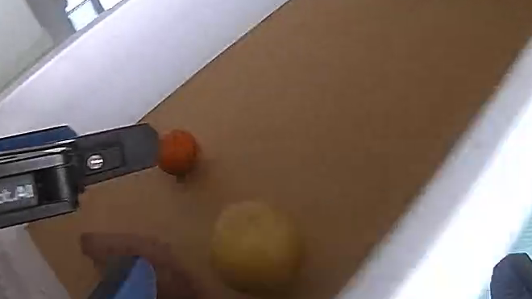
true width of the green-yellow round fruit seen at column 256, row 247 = 4.3 cm
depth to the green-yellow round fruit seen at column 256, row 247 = 22.2 cm
